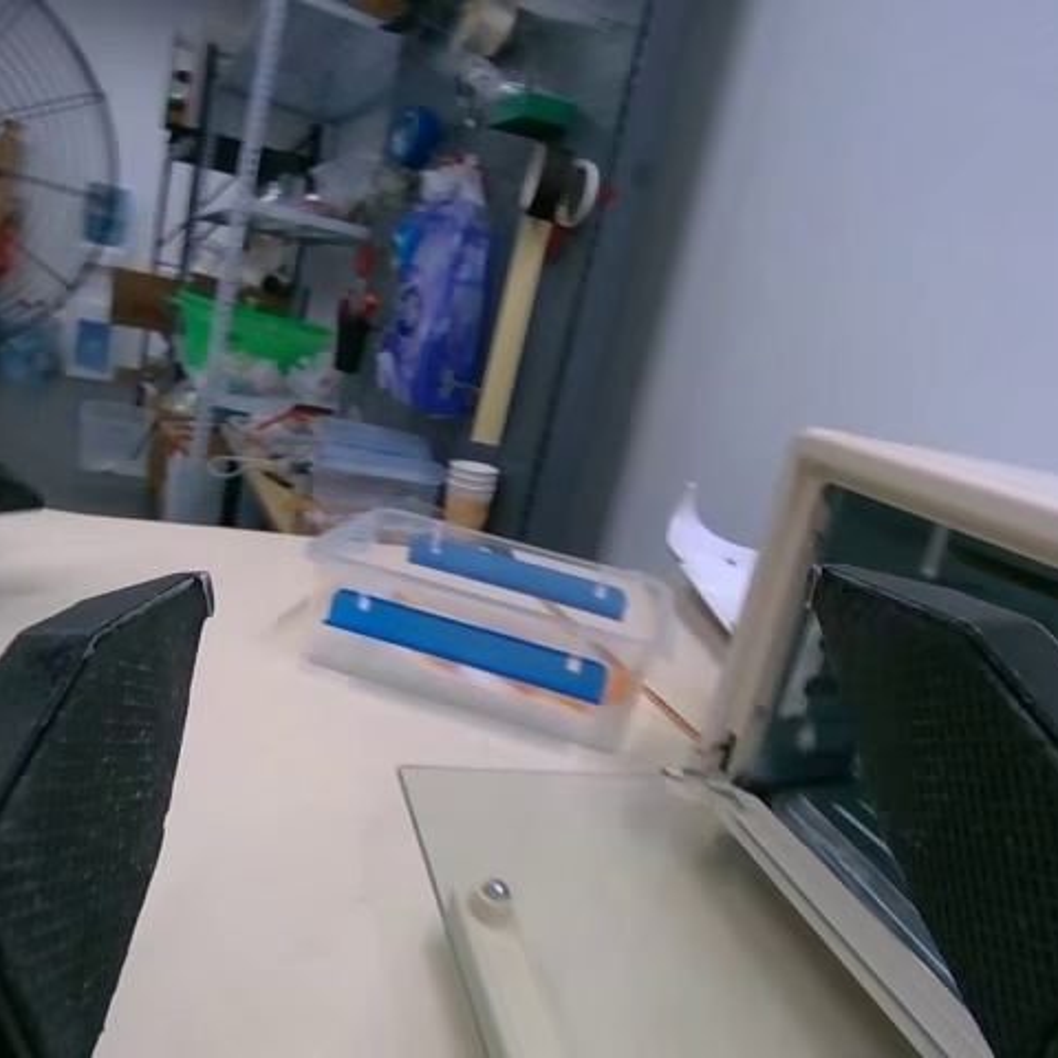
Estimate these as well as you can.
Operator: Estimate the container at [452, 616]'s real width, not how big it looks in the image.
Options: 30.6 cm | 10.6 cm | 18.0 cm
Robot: 18.0 cm
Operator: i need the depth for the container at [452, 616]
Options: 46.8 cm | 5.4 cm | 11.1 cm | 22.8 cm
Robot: 46.8 cm
